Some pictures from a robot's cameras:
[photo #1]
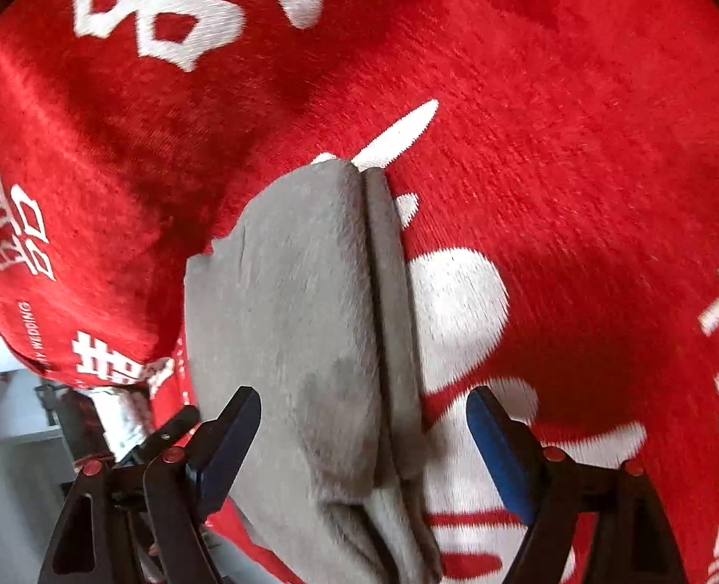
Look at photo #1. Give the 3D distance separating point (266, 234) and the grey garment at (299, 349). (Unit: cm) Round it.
7 cm.

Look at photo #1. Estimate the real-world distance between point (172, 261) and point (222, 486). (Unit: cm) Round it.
31 cm.

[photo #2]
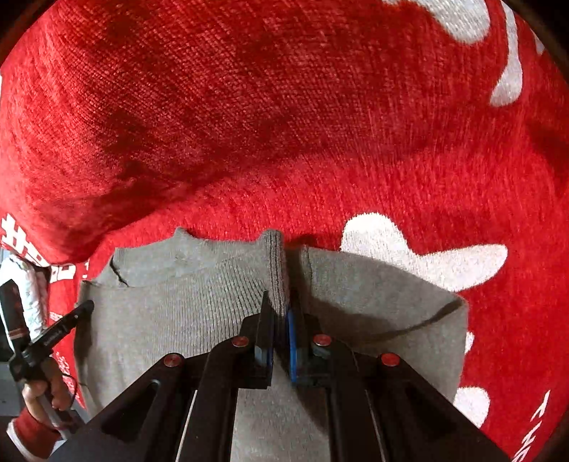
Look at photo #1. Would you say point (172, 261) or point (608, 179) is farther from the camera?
Point (172, 261).

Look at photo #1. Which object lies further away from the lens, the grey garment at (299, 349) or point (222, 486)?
The grey garment at (299, 349).

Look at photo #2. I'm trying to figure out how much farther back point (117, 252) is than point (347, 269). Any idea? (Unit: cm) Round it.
9 cm.

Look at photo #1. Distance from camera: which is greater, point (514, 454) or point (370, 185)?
Point (370, 185).

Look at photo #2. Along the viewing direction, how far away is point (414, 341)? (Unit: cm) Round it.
9 cm.

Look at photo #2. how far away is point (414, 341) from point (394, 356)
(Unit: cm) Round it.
4 cm.

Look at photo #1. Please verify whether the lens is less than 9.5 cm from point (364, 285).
Nope.

